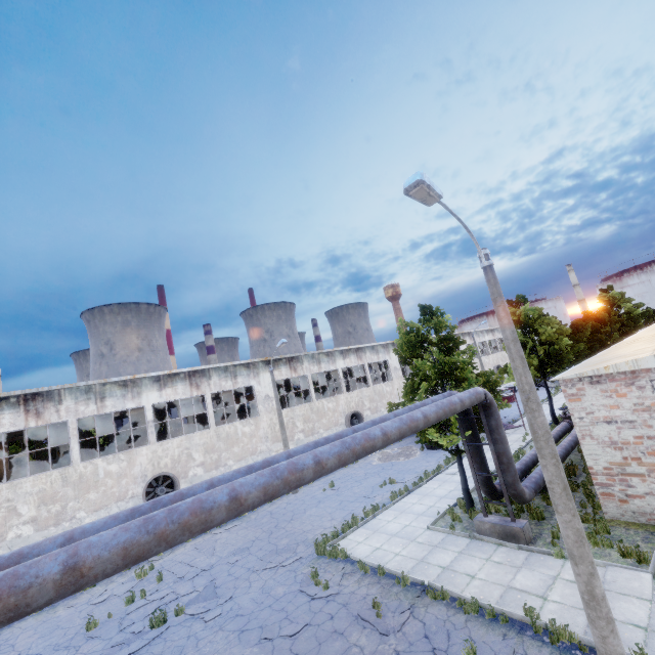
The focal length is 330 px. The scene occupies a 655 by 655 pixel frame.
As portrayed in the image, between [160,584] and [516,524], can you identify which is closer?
[516,524]

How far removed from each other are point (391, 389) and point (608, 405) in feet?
90.3

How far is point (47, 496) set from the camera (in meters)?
18.0

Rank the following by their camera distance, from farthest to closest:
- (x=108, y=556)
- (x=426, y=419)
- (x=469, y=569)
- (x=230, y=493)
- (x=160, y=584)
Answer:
(x=160, y=584) → (x=469, y=569) → (x=426, y=419) → (x=230, y=493) → (x=108, y=556)

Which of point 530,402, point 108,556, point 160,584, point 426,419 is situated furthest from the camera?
point 160,584

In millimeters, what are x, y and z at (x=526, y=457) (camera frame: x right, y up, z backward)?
(9459, -6201, -15562)

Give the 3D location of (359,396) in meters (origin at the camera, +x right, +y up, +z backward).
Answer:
(3.43, -7.36, -34.88)

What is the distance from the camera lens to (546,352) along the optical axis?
23062mm

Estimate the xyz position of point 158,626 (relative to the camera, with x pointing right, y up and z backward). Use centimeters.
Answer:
(-575, -1016, -1112)

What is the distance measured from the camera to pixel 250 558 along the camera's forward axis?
47.9 feet

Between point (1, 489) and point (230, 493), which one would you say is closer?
point (230, 493)

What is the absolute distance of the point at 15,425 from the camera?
18.0m

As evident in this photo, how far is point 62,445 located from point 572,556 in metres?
26.6

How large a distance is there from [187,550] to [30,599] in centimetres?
1603

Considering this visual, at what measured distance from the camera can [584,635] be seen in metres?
7.41

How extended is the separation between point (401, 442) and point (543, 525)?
18639 mm

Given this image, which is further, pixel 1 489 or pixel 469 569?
pixel 1 489

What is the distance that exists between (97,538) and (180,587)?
1206cm

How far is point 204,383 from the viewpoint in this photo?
25000mm

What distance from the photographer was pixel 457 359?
14.0 m

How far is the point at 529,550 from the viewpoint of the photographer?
10.7m

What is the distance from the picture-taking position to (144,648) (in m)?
10.3

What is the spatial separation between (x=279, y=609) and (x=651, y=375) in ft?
46.6
